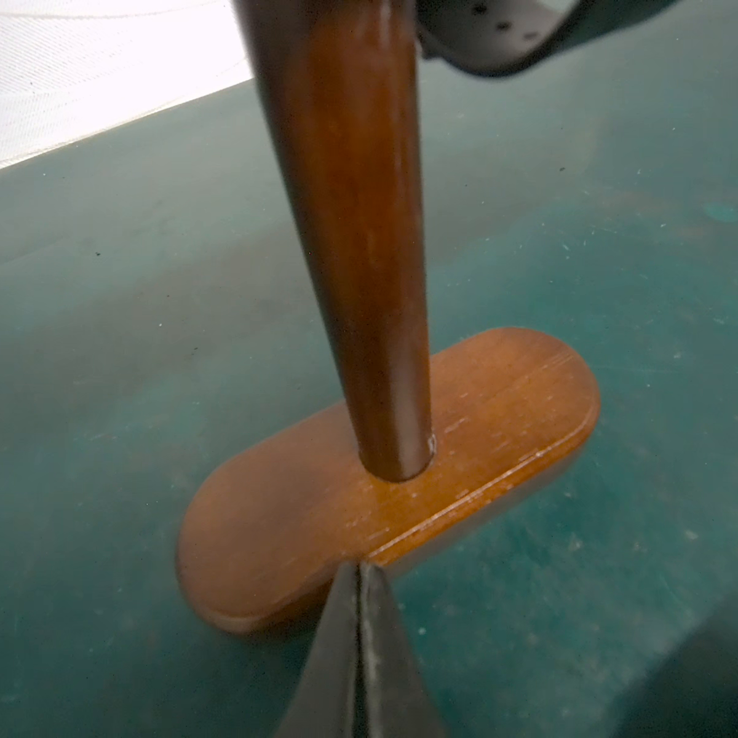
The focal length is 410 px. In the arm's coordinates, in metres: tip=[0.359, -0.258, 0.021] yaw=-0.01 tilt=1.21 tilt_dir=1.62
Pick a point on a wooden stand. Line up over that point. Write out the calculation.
Wooden stand: pixel (288, 543)
Going straight down, the gripper lands at: (368, 605)
Offset right in the image ≈ -0.017 m
Offset up in the image ≈ 0.010 m
Image right, in the arm's axes = (cos(yaw), sin(yaw)) = (cos(-0.01), sin(-0.01)) = (1.000, -0.010)
Image up, in the arm's axes = (-sin(yaw), cos(yaw)) = (0.010, 1.000)
Move = offset right × image right + offset up × image up = -0.017 × (1.000, -0.010) + 0.010 × (0.010, 1.000) = (-0.017, 0.010) m
Target = tip + move = (0.359, -0.258) + (-0.017, 0.010) = (0.342, -0.248) m
Distance to move = √((-0.017)² + 0.010²) = 0.01972 m
Lined up to begin with (within 0.02 m)? 0.01972 < 0.02, so yes
